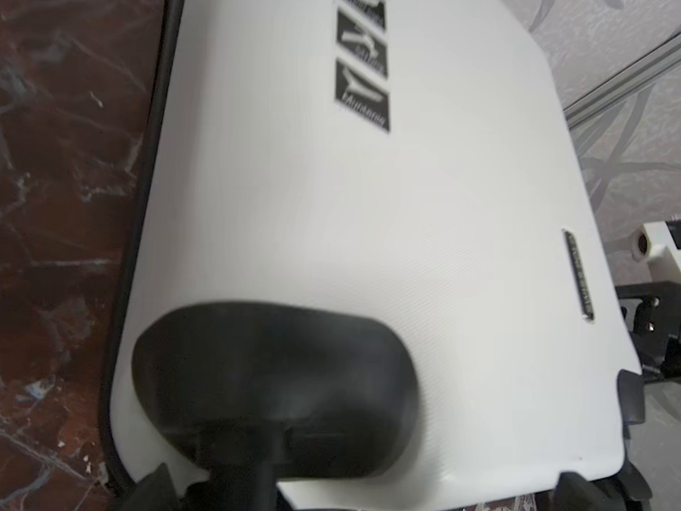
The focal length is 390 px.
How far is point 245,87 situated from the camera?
13.5cm

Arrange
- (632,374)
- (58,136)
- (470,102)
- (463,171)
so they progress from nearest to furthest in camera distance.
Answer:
(463,171)
(470,102)
(632,374)
(58,136)

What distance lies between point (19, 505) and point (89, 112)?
24.7 centimetres

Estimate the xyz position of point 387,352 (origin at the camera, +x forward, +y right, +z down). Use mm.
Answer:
(116, 15, 27)

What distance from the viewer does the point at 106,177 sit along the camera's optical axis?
0.303m

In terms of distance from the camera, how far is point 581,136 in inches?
29.79

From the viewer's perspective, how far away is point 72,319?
259 mm

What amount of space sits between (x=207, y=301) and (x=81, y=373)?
0.203 meters

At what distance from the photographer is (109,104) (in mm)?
324

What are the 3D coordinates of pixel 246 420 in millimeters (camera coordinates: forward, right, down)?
(96, -23, 38)

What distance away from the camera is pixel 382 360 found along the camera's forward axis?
114mm

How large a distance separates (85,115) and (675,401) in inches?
33.87

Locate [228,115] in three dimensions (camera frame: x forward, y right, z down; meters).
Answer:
(0.131, -0.036, -0.042)

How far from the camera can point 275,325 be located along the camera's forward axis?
10.3cm

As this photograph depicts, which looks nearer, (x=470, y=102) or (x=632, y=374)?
(x=470, y=102)

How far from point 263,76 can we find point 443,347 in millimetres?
107

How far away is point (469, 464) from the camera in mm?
123

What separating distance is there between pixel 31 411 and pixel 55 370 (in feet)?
0.077

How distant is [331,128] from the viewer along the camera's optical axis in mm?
140

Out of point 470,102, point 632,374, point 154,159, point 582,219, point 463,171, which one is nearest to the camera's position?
point 154,159

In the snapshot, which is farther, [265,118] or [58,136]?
[58,136]

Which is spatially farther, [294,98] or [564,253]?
[564,253]

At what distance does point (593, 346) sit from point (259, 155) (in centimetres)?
20.6
